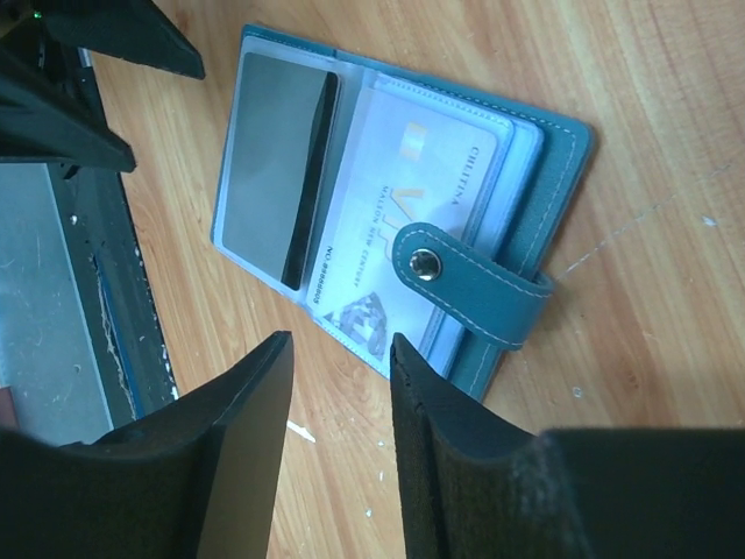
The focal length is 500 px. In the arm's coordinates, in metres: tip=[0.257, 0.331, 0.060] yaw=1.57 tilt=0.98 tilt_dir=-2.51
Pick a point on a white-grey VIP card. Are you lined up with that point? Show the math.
White-grey VIP card: at (418, 154)
Going straight down, the gripper lands at: (397, 325)
Offset right in the picture ≈ 0.009 m
Offset up in the picture ≈ 0.057 m
Picture right, in the arm's axes = (cos(yaw), sin(yaw)) = (cos(1.57), sin(1.57)) = (0.001, 1.000)
Picture up, in the arm's axes = (-sin(yaw), cos(yaw)) = (-1.000, 0.001)
Move = offset right * picture right + offset up * picture up = 0.009 * (0.001, 1.000) + 0.057 * (-1.000, 0.001) = (-0.057, 0.009) m
Target = tip + move = (0.257, 0.331) + (-0.057, 0.009) = (0.200, 0.340) m
Length of the move = sqrt((-0.057)^2 + 0.009^2) = 0.058 m
Lined up (within 0.02 m)? 0.058 >= 0.02, so no
